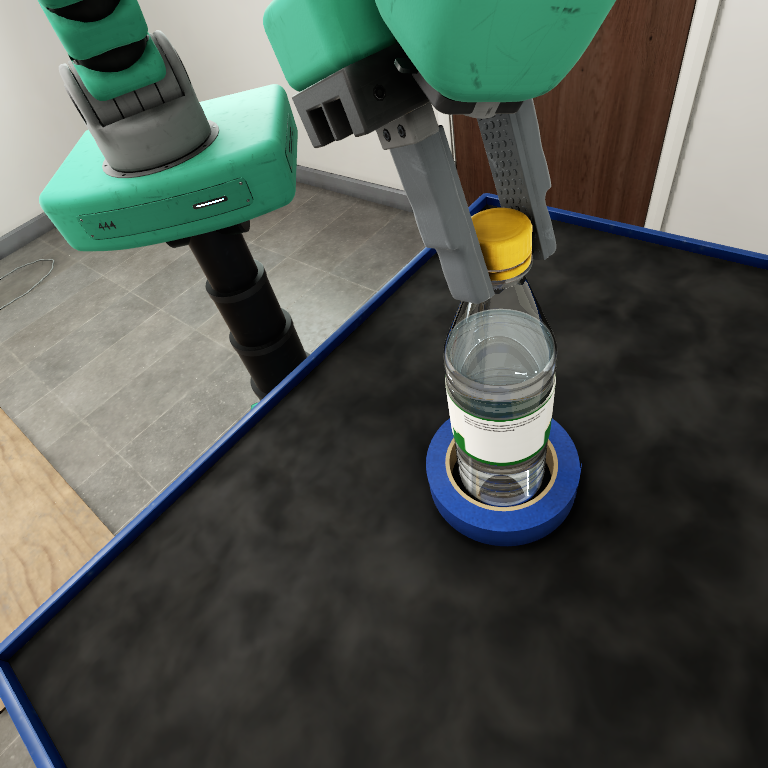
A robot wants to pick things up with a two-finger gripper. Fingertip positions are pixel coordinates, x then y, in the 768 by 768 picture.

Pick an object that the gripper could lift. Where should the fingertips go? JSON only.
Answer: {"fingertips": [[429, 390], [572, 388]]}

